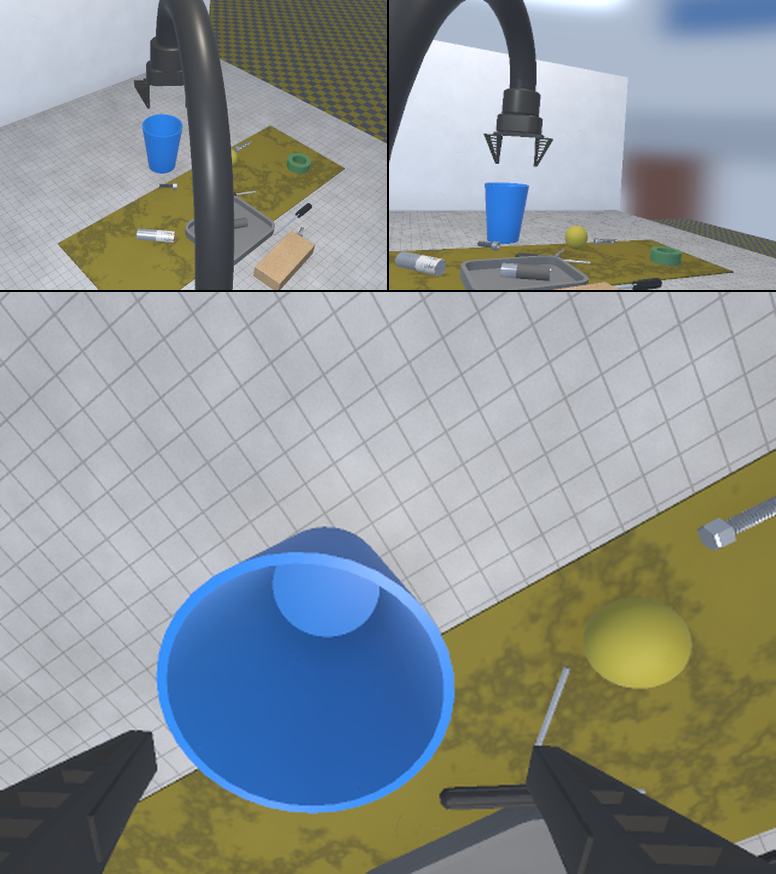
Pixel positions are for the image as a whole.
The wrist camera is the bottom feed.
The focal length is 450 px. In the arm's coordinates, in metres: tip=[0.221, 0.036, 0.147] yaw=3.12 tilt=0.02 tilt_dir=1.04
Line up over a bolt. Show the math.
Bolt: pixel (725, 528)
Spot straight below the gripper: (349, 568)
Offset right in the image ≈ 0.168 m
Offset up in the image ≈ 0.027 m
Image right, in the arm's axes = (cos(yaw), sin(yaw)) = (cos(3.12), sin(3.12)) = (-1.000, 0.022)
Image up, in the arm's axes = (-sin(yaw), cos(yaw)) = (-0.022, -1.000)
Move = offset right · image right + offset up · image up = 0.168 · (-1.000, 0.022) + 0.027 · (-0.022, -1.000) = (-0.169, -0.023) m
New position = tip + move = (0.221, 0.036) + (-0.169, -0.023) = (0.052, 0.013) m
Length of the move = √((-0.169)² + (-0.023)²) = 0.171 m
Lined up before the move (within 0.02 m)? 0.171 ≥ 0.02, so no
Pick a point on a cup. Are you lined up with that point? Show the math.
Cup: pixel (307, 676)
Spot straight below the gripper: (349, 568)
Offset right in the image ≈ -0.018 m
Offset up in the image ≈ -0.042 m
Image right, in the arm's axes = (cos(yaw), sin(yaw)) = (cos(3.12), sin(3.12)) = (-1.000, 0.022)
Image up, in the arm's axes = (-sin(yaw), cos(yaw)) = (-0.022, -1.000)
Move = offset right · image right + offset up · image up = -0.018 · (-1.000, 0.022) + (-0.042) · (-0.022, -1.000) = (0.019, 0.042) m
New position = tip + move = (0.221, 0.036) + (0.019, 0.042) = (0.240, 0.078) m
Length of the move = √(0.019² + 0.042²) = 0.046 m
Lined up (within 0.02 m)? 0.046 ≥ 0.02, so no
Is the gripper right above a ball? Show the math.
Ball: pixel (637, 643)
Spot straight below the gripper: (349, 568)
Offset right in the image ≈ 0.126 m
Offset up in the image ≈ -0.019 m
Image right, in the arm's axes = (cos(yaw), sin(yaw)) = (cos(3.12), sin(3.12)) = (-1.000, 0.022)
Image up, in the arm's axes = (-sin(yaw), cos(yaw)) = (-0.022, -1.000)
Move = offset right · image right + offset up · image up = 0.126 · (-1.000, 0.022) + (-0.019) · (-0.022, -1.000) = (-0.126, 0.022) m
New position = tip + move = (0.221, 0.036) + (-0.126, 0.022) = (0.095, 0.058) m
Length of the move = √((-0.126)² + 0.022²) = 0.128 m
Lined up (within 0.02 m)? 0.128 ≥ 0.02, so no
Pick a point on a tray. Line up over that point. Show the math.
Tray: pixel (474, 873)
Spot straight below the gripper: (349, 568)
Offset right in the image ≈ 0.089 m
Offset up in the image ≈ -0.204 m
Image right, in the arm's axes = (cos(yaw), sin(yaw)) = (cos(3.12), sin(3.12)) = (-1.000, 0.022)
Image up, in the arm's axes = (-sin(yaw), cos(yaw)) = (-0.022, -1.000)
Move = offset right · image right + offset up · image up = 0.089 · (-1.000, 0.022) + (-0.204) · (-0.022, -1.000) = (-0.085, 0.206) m
New position = tip + move = (0.221, 0.036) + (-0.085, 0.206) = (0.136, 0.242) m
Length of the move = √((-0.085)² + 0.206²) = 0.223 m
Lined up before the move (within 0.02 m)? 0.223 ≥ 0.02, so no
